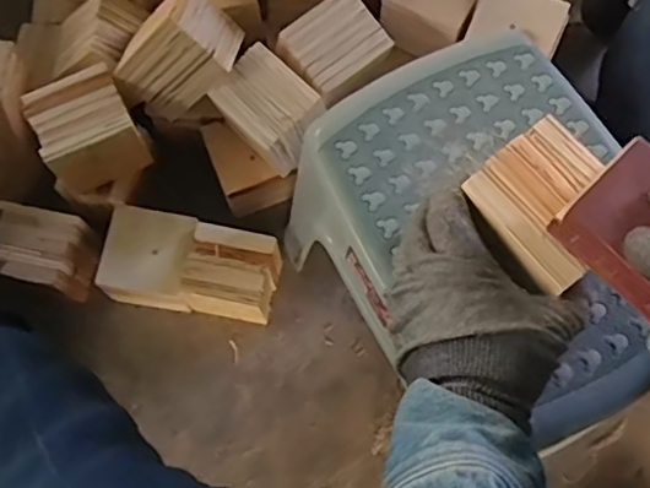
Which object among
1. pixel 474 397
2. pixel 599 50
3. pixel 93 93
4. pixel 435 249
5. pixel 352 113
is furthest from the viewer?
pixel 599 50

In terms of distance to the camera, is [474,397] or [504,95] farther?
[504,95]

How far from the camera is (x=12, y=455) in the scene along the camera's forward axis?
43.7 centimetres

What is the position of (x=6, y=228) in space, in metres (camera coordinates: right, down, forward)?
(-0.365, -0.018, 0.785)

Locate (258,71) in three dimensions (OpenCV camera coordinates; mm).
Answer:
(-69, -178, 707)

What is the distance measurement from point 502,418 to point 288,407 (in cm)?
45.0

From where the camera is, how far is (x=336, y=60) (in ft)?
2.358

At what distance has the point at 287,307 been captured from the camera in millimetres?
826

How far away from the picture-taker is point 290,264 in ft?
2.727

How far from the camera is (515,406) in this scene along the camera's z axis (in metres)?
0.385

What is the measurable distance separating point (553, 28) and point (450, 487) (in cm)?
57.5

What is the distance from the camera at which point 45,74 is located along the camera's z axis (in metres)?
0.757

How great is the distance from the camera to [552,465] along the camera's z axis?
766 millimetres

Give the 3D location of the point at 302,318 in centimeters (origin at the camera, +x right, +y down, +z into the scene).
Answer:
(-2.7, 8.9, 82.3)

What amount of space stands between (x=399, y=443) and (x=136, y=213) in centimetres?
49.0

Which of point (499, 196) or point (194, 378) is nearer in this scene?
point (499, 196)

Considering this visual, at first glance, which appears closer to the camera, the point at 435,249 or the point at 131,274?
the point at 435,249

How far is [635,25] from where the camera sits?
799mm

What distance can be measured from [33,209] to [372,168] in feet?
1.482

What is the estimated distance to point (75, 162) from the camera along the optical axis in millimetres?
709

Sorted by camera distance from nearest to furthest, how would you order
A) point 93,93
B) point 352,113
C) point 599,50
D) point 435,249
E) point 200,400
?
point 435,249 → point 352,113 → point 93,93 → point 200,400 → point 599,50

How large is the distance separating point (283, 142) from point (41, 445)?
0.378 meters

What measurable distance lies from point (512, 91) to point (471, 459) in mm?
326
